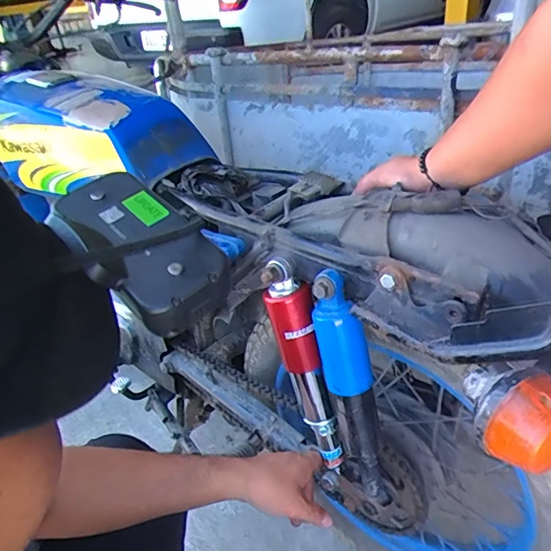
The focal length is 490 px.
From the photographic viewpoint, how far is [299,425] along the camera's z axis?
2.485 ft

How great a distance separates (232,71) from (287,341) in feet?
2.555

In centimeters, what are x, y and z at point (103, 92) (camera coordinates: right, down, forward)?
(-29.9, -31.8, 84.3)

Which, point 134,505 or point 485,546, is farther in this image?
point 485,546

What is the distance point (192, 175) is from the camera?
2.302 feet

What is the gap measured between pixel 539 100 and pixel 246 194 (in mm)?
413

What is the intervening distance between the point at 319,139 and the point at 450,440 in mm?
623

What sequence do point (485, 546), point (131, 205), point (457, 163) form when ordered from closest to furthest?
point (131, 205)
point (457, 163)
point (485, 546)

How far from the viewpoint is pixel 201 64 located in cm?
114.6

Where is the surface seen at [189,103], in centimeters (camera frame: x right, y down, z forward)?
(-21.4, -42.6, 120.2)

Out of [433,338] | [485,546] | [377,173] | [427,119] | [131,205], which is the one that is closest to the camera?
[131,205]

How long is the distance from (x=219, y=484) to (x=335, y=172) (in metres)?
0.647

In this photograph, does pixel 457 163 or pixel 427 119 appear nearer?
pixel 457 163

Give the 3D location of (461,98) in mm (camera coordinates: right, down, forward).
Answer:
(304, -288, 792)

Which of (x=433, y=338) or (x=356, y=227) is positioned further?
(x=356, y=227)

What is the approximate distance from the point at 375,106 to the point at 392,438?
58.6 cm

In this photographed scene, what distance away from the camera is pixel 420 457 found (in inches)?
25.82

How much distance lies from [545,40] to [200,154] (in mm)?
515

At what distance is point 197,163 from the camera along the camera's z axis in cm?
77.4

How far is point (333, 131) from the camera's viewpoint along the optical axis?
38.40 inches

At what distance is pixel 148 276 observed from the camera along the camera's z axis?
0.221m

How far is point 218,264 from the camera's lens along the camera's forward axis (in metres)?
0.225

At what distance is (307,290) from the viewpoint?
1.848 feet
